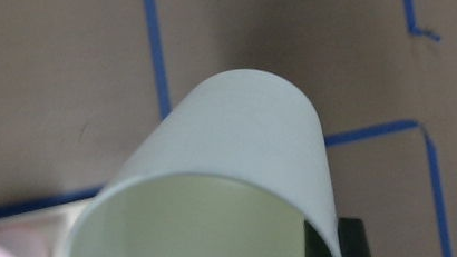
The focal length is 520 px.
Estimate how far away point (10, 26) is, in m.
0.437
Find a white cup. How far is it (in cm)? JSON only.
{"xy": [202, 215], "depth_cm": 19.1}
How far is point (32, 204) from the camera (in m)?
0.433
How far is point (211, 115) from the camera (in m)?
0.163
